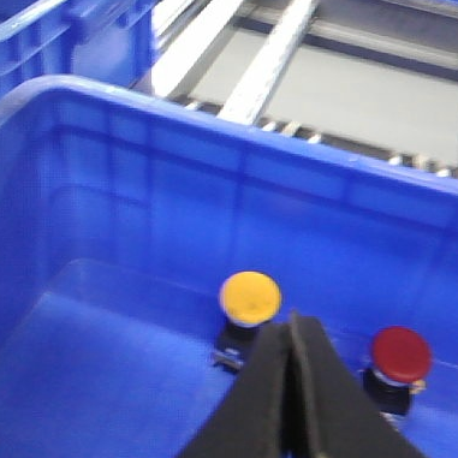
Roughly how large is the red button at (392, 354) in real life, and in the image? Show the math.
True size ≈ 3.6 cm
Endpoints: (372, 354), (430, 354)
Apparent size = 430 − 372 = 58 px
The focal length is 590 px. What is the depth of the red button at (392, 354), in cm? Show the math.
Distance from the camera = focal length × true size / apparent size = 590 × 3.6 / 58 = 36.6 cm
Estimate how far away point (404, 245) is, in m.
0.376
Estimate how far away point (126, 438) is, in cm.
36.7
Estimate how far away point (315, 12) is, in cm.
87.9
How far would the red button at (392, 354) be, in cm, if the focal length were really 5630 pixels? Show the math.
Distance from the camera = focal length × true size / apparent size = 5630 × 3.6 / 58 = 349.4 cm
